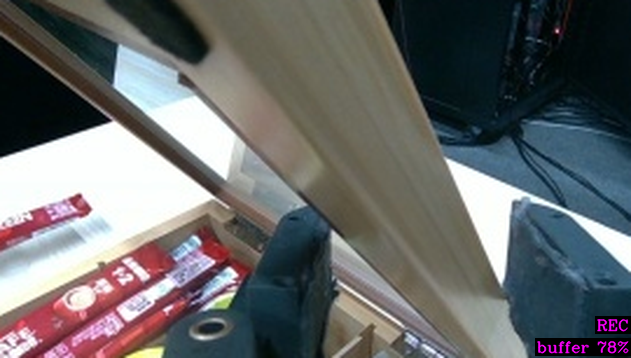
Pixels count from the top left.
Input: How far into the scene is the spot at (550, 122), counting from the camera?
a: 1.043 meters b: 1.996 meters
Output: b
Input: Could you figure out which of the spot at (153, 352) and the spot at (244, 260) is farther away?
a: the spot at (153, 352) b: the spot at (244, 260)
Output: b
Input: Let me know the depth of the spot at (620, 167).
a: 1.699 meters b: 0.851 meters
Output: a
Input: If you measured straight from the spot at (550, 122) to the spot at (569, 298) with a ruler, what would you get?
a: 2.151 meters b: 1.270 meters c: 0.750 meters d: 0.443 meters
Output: a
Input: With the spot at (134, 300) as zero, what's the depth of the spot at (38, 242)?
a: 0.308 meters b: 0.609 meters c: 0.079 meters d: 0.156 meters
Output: d
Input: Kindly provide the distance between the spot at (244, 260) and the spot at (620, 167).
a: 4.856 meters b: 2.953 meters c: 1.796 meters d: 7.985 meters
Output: c
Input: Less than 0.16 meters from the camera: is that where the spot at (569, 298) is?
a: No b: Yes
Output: b
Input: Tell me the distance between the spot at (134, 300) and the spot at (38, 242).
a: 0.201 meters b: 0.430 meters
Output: a
